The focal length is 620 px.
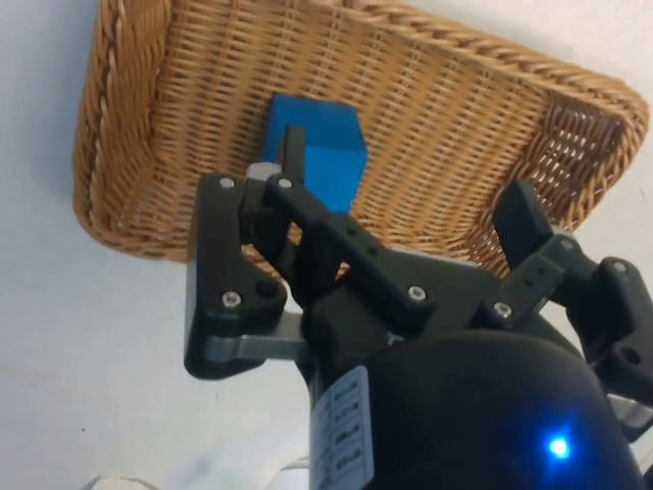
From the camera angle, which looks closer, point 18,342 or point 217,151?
point 217,151

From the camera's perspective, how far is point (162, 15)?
1.039 feet

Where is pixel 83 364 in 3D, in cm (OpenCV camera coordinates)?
(-20.7, 9.2, 52.9)

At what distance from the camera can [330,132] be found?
341 millimetres

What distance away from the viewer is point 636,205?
481mm

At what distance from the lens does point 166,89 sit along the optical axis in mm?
352

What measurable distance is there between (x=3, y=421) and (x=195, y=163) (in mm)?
348

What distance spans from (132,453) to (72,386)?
0.119m

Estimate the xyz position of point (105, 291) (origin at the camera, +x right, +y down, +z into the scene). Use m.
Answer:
(-0.169, 0.027, 0.474)

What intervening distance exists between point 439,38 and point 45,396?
45.6 centimetres

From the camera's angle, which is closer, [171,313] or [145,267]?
[145,267]

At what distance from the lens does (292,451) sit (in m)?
0.651

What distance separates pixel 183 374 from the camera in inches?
21.75

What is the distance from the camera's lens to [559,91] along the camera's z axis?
0.327 meters

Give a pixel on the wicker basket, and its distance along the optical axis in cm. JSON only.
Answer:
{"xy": [153, 103], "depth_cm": 35.6}

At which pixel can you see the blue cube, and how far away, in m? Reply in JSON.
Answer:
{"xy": [328, 138], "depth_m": 0.335}

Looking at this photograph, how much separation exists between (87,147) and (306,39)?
0.428ft

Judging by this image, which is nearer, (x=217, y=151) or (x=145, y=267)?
(x=217, y=151)

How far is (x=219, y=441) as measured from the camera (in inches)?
24.72
